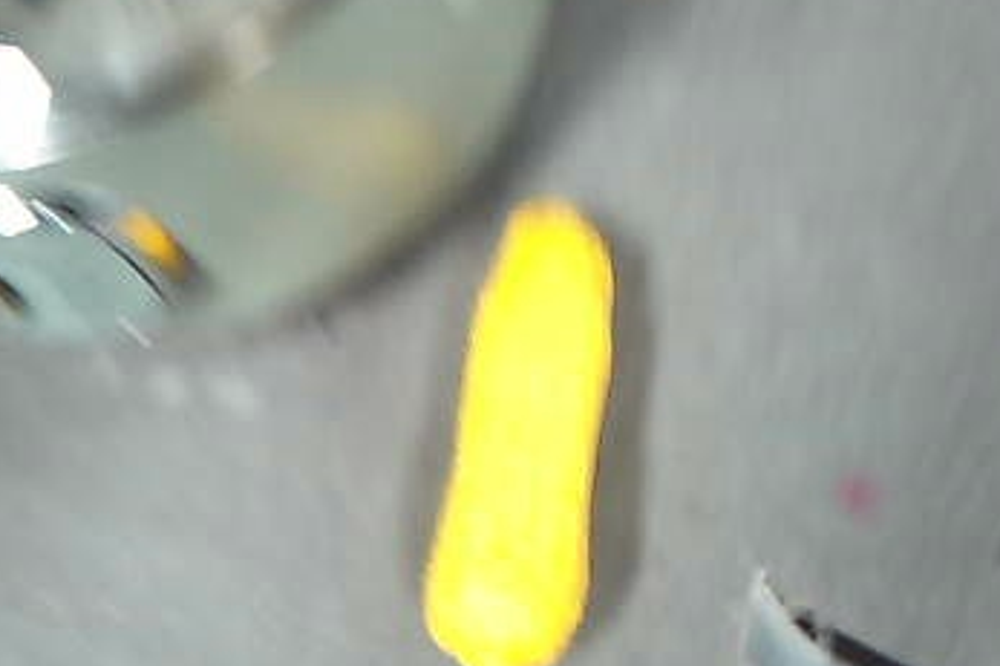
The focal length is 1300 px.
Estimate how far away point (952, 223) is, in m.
0.363
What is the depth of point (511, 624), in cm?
33.9
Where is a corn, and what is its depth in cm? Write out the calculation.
Pixel: (528, 436)
Edge pixels: (453, 428), (601, 453)
Size in the image = √((601 - 453)² + (453 - 428)²) = 150 px
True size ≈ 4.1 cm
Distance = focal length · true size / size in the image = 1300 · 4.1 / 150 = 35.5 cm
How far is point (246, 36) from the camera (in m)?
0.288
